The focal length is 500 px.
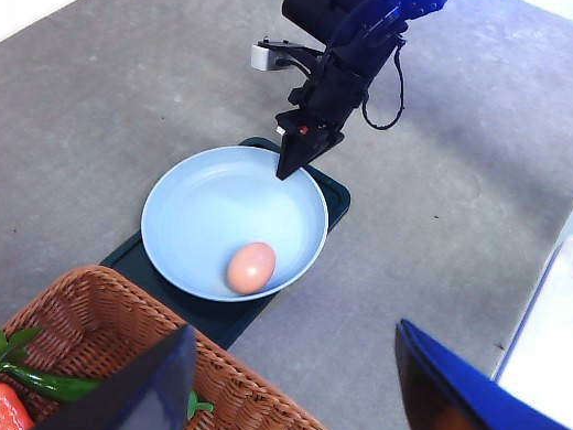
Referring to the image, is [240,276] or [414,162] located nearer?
[240,276]

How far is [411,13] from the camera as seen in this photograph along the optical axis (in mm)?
448

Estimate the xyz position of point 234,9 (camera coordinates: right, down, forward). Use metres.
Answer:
(-0.088, -0.346, 0.848)

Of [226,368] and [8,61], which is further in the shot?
[8,61]

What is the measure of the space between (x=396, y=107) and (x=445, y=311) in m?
0.321

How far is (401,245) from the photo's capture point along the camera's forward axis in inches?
22.93

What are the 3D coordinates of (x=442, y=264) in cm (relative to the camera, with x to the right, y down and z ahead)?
(17.9, 5.6, 56.9)

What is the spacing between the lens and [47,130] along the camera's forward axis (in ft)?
2.187

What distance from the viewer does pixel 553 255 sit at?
58.4cm

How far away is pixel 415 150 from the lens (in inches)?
26.51

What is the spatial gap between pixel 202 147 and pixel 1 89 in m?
0.299

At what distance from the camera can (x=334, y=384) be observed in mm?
483

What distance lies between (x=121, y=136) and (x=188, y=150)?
92mm

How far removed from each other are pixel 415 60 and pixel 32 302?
0.635 m

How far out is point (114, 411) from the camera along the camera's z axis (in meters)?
0.084

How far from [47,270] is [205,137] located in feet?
0.830

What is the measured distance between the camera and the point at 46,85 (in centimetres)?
71.8

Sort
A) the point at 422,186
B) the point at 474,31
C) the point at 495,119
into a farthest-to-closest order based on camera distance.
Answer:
1. the point at 474,31
2. the point at 495,119
3. the point at 422,186

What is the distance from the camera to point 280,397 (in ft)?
1.349

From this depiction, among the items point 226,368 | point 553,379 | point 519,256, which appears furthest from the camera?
point 519,256

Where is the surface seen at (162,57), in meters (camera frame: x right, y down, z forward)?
(-0.187, -0.237, 0.765)

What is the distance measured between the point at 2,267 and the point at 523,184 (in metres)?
0.626

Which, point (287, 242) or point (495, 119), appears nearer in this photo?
point (287, 242)
